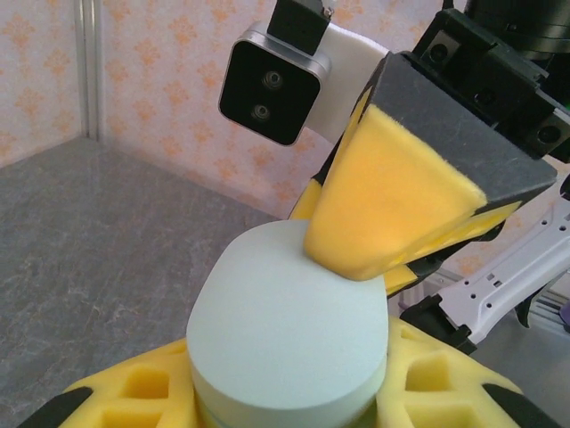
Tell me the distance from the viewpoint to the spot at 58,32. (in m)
The spot at 58,32 sits about 0.667 m away.
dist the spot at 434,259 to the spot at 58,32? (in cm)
Around 80.5 cm.
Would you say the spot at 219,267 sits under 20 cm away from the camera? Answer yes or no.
Yes
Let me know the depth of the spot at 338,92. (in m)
Roughly 0.161 m.
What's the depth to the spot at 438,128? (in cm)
The camera is 8.2 cm from the spot at 438,128.
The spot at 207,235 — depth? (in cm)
Around 64.4 cm.
